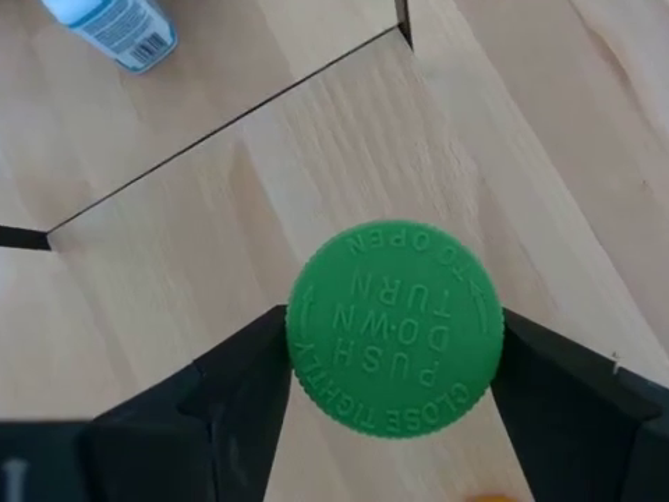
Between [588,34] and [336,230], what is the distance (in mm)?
163

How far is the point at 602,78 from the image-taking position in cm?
21.7

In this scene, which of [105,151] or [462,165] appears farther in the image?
[105,151]

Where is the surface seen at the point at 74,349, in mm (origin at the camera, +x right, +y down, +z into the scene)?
(-155, 59, 275)

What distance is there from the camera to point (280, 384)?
90 millimetres

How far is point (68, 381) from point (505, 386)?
270mm

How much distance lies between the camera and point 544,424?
80mm

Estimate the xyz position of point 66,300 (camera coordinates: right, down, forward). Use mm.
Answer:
(-163, 30, 279)

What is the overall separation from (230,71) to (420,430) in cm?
24.0

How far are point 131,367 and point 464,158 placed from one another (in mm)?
178

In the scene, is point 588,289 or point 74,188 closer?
point 588,289

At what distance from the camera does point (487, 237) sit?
18.4 cm

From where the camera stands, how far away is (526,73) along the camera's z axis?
0.226 meters

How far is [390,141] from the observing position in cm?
19.6

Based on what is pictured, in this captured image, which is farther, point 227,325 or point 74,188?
point 74,188

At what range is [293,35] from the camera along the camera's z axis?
10.19 inches

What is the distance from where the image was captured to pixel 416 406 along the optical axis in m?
0.087

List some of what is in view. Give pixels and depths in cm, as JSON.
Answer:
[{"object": "green cap", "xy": [395, 331], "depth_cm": 8.8}]
